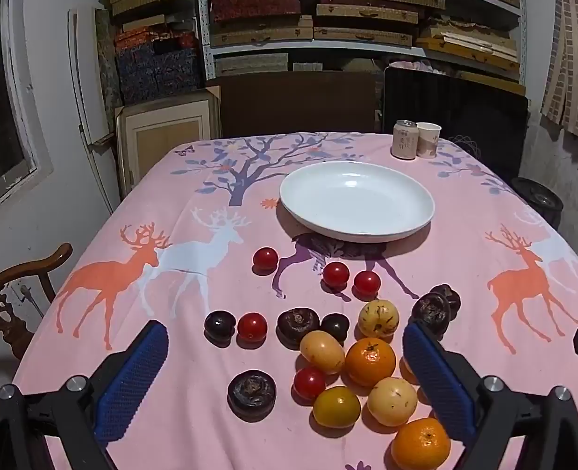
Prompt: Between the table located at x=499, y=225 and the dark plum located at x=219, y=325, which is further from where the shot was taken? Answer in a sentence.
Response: Seen from the camera, of the dark plum located at x=219, y=325 and the table located at x=499, y=225 the further one is the table.

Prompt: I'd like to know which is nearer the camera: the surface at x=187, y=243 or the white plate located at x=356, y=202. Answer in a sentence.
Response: Between the surface at x=187, y=243 and the white plate located at x=356, y=202, the one closer to the camera is the surface at x=187, y=243.

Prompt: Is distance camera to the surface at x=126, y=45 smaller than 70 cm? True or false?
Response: false

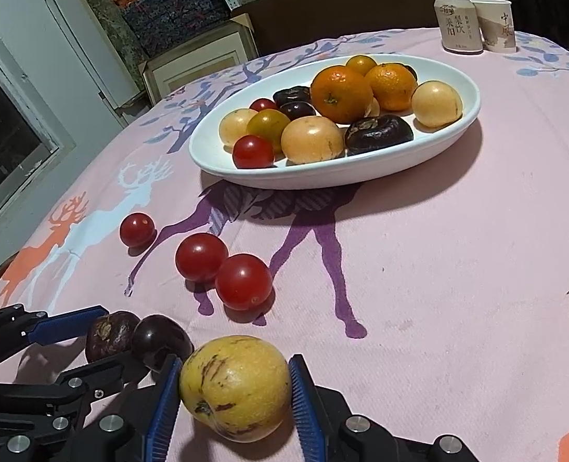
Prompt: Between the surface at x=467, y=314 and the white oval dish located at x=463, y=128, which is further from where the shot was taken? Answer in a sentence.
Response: Seen from the camera, of the white oval dish located at x=463, y=128 and the surface at x=467, y=314 the further one is the white oval dish located at x=463, y=128.

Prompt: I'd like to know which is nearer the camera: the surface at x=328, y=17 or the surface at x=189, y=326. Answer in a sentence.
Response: Between the surface at x=328, y=17 and the surface at x=189, y=326, the one closer to the camera is the surface at x=189, y=326.

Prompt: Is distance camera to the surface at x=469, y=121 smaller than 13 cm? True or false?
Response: false

